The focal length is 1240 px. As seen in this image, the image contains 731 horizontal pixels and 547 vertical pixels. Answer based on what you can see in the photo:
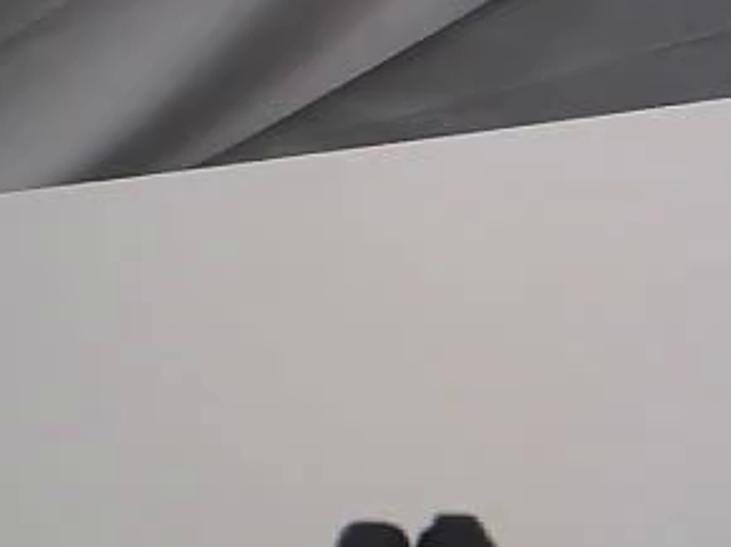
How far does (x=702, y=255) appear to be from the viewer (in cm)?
53.0

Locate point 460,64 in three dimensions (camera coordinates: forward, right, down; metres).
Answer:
(1.146, 0.087, -0.192)

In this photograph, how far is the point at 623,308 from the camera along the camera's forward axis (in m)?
0.507

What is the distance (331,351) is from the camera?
52.5cm

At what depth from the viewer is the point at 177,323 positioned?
22.43 inches

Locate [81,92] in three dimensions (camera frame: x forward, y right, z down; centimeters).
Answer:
(114.0, -25.6, -16.3)

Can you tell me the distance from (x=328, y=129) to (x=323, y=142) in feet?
0.046

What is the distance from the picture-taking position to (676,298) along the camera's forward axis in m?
0.505

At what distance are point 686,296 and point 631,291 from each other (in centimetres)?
2.3

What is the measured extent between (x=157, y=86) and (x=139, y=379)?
2.141 ft

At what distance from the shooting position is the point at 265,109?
3.819ft

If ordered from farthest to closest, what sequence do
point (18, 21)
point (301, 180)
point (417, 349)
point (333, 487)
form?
1. point (18, 21)
2. point (301, 180)
3. point (417, 349)
4. point (333, 487)

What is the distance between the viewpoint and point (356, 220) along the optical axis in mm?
620

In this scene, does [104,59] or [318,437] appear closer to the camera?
[318,437]

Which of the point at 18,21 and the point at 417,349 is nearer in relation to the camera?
the point at 417,349

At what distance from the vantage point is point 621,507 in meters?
0.405

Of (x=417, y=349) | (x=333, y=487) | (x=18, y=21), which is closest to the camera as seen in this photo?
(x=333, y=487)

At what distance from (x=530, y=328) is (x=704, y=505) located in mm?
128

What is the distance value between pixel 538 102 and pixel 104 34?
39.7cm

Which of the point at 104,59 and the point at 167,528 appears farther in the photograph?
the point at 104,59

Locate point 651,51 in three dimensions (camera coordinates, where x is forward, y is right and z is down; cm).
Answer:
(113.6, 26.1, -20.2)

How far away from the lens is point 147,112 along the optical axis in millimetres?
1155

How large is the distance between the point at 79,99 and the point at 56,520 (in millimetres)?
735
